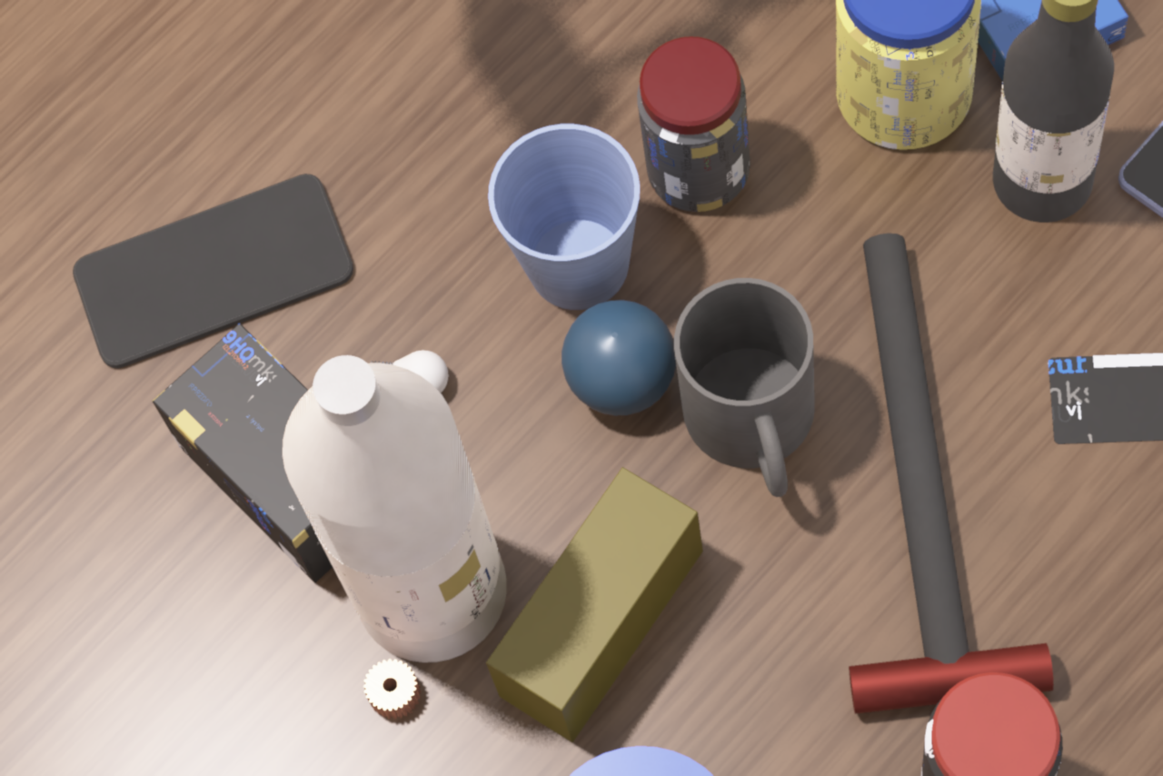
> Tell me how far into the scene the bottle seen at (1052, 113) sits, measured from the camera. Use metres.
Maybe 1.56 m.
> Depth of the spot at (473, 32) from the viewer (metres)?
Maybe 1.77 m.
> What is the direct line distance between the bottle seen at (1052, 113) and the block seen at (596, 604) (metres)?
I'd say 0.37 m.
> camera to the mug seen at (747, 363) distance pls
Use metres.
It's about 1.66 m away.
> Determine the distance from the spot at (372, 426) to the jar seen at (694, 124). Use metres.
About 0.34 m, straight-line.
